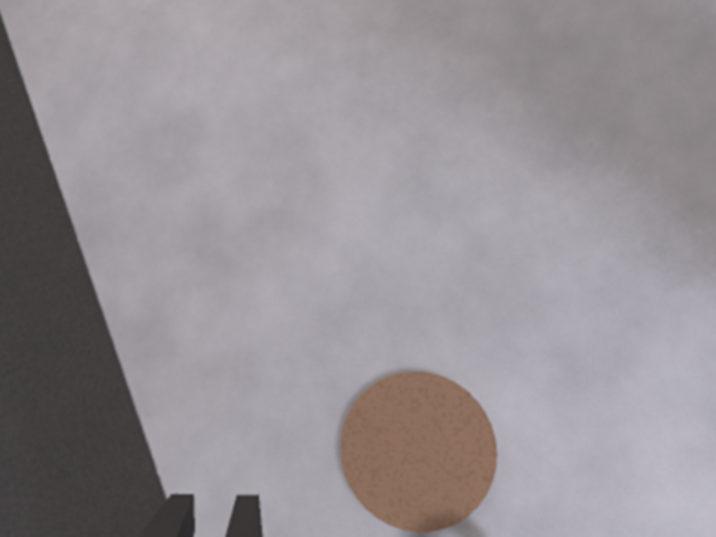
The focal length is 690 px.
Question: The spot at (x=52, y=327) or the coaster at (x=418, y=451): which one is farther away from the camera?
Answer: The spot at (x=52, y=327).

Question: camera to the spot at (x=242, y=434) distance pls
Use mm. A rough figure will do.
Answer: 425 millimeters.

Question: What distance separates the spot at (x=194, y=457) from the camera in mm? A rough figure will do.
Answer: 428 millimeters.

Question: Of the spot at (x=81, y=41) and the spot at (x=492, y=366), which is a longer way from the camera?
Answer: The spot at (x=81, y=41).

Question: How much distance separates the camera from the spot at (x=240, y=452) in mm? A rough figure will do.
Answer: 423 millimeters.

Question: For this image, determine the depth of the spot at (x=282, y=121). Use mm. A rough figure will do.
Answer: 459 millimeters.

